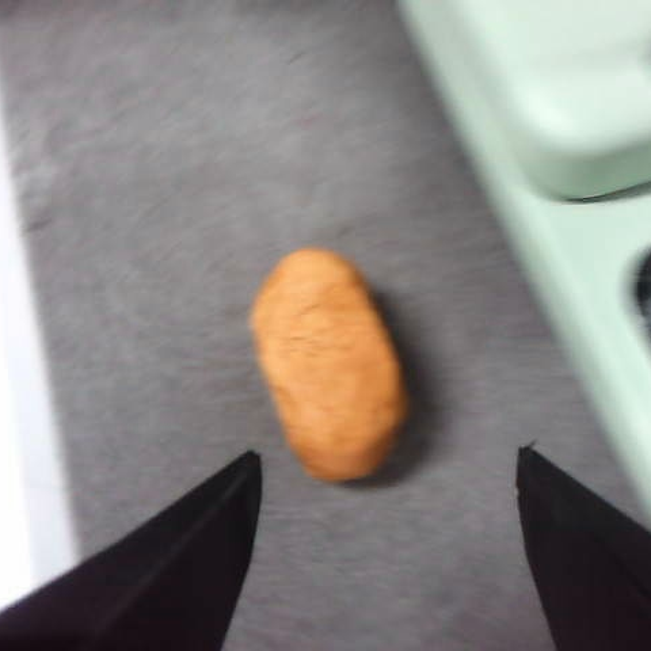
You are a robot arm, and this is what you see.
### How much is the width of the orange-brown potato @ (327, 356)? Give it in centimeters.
4.6 cm

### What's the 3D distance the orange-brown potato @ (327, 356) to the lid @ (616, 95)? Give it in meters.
0.135 m

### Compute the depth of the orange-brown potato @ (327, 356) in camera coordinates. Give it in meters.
0.217 m

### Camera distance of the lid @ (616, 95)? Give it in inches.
8.3 in

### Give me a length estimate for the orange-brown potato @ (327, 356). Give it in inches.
3.4 in

